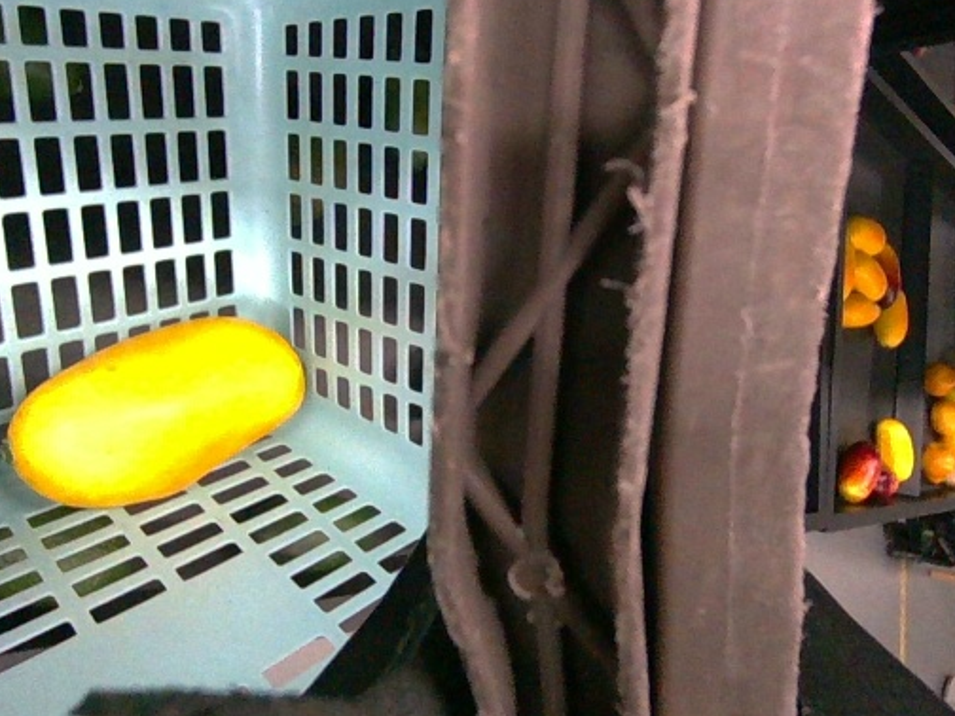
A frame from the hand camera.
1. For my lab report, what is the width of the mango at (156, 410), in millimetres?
64 millimetres
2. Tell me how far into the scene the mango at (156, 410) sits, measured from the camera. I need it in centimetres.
28.4 centimetres
